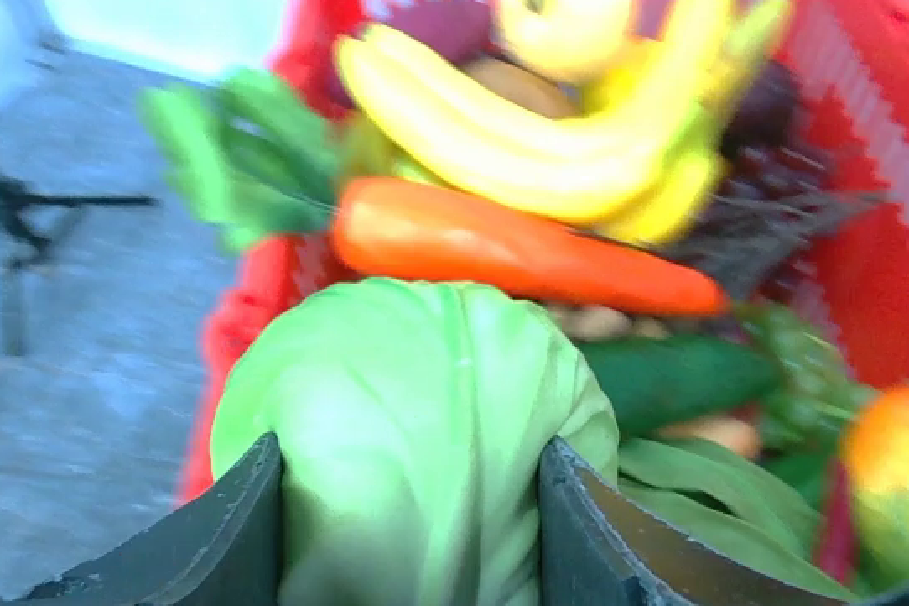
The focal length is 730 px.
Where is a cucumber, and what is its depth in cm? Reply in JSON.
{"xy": [686, 376], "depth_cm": 31.6}
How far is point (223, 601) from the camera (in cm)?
8.3
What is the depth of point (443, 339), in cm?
14.0
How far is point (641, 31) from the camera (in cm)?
43.4
